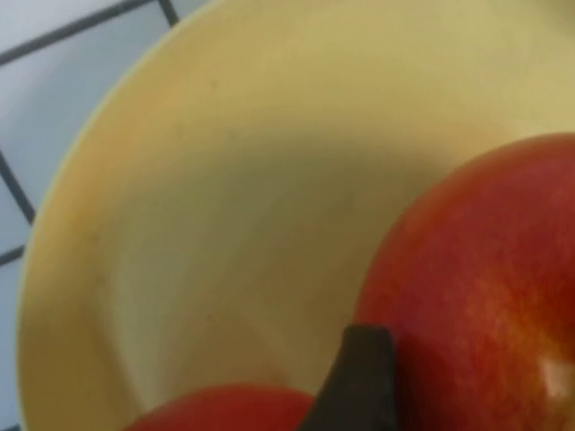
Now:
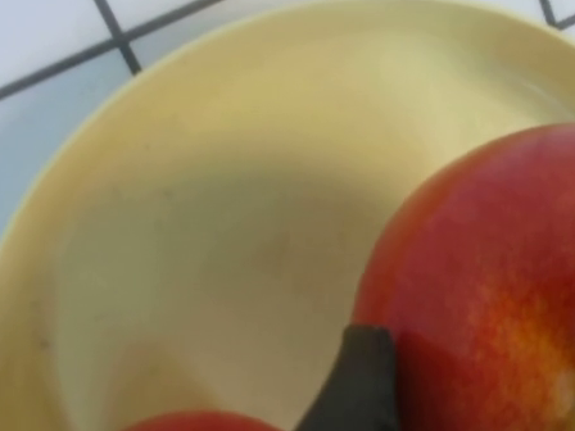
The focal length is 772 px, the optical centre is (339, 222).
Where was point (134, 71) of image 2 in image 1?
[171, 23]
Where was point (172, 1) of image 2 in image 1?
out of view
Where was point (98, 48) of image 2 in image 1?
out of view
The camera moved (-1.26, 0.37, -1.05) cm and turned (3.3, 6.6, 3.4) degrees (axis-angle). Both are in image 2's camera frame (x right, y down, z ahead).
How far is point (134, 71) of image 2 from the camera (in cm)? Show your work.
In image 1: (171, 23)
Lens distortion: small
With the camera's turn undone = (171, 23) rotated by (-3.3, -6.6, -3.4) degrees = (67, 77)
Shift in x = 67 - 134 = -67 px
Pixels from centre = 67 - 339 = -272 px
Depth = (focal length × move right - pixels from centre × move ahead) / shift = (772 × (-1.26) - (-272) × (-1.05)) / (-67) = (-972.72 - 285.6) / (-67) = -1258.32 / (-67) = 18.8 cm
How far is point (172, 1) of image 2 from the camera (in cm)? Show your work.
In image 1: out of view, so can't triangulate
Depth by eye ≈ 19.0 cm
